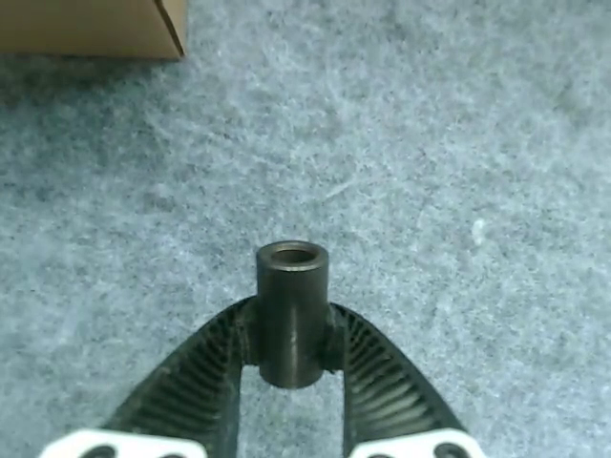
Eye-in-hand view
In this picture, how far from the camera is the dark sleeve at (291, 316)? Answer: Approx. 10.5 cm
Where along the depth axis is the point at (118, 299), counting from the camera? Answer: Approx. 14.8 cm
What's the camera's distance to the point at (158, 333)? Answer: Approx. 14.8 cm
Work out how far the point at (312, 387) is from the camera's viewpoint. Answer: Approx. 15.2 cm
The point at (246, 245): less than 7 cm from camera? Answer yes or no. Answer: No
